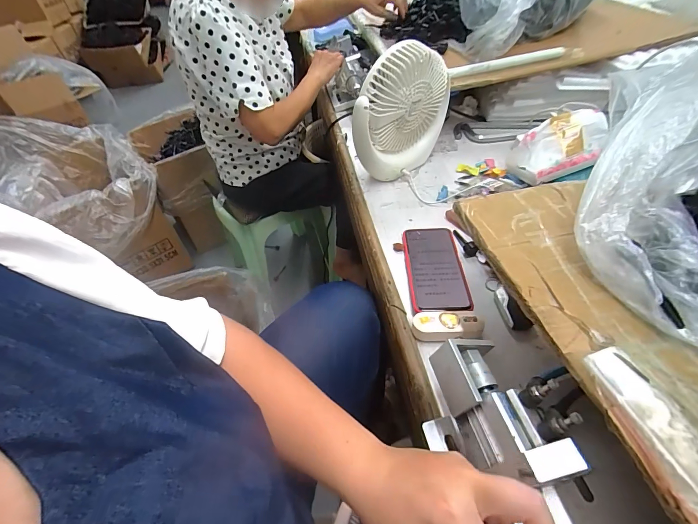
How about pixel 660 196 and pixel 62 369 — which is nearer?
pixel 62 369

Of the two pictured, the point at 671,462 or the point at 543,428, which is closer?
the point at 671,462

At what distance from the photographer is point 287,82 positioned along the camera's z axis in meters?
0.87

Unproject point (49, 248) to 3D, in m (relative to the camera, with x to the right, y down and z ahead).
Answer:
(-0.179, -0.008, 0.203)

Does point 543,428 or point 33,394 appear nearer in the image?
point 33,394

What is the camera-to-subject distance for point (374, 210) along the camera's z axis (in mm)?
601

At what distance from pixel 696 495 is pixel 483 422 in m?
0.13

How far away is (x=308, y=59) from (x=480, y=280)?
107.0 cm

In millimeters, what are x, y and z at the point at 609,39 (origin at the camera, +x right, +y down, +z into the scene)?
(567, -483, 737)

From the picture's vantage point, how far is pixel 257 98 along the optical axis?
27.58 inches

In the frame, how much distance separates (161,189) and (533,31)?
1287 millimetres

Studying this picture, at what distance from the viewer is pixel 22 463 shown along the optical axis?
152 mm

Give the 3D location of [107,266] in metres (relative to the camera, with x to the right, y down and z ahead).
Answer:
(-0.165, 0.003, 0.231)

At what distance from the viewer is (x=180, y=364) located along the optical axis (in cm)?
25.0

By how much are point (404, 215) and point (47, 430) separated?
0.52 meters

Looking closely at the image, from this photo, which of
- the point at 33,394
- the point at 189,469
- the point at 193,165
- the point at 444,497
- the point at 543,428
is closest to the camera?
the point at 33,394

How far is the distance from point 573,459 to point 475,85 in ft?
2.16

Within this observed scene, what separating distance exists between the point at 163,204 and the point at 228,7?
819 mm

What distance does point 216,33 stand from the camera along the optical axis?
647 mm

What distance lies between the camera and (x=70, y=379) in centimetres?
17.3

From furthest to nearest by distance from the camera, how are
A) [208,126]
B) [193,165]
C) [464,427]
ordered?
1. [193,165]
2. [208,126]
3. [464,427]

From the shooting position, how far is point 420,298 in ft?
1.49

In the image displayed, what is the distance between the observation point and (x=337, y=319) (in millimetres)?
500
